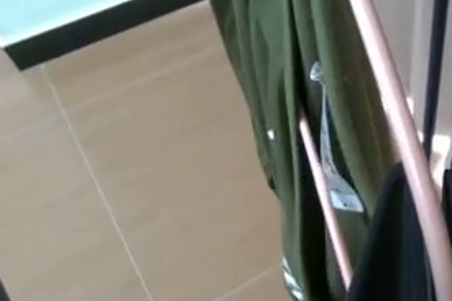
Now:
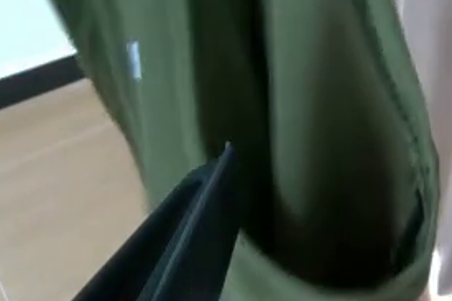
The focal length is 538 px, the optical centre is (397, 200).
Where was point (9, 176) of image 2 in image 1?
[108, 104]
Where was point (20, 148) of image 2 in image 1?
[117, 78]
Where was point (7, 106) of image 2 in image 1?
[104, 37]
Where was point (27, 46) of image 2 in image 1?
out of view
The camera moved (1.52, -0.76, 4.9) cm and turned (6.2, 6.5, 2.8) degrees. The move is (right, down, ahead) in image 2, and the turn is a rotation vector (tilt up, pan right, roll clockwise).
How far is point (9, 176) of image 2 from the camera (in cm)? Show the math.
Same point in image 1: (108, 104)
Lens distortion: too large to triangulate
Estimated depth ≈ 141.4 cm
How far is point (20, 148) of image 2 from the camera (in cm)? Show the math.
Same point in image 1: (117, 78)
Lens distortion: too large to triangulate
Estimated depth ≈ 148.2 cm
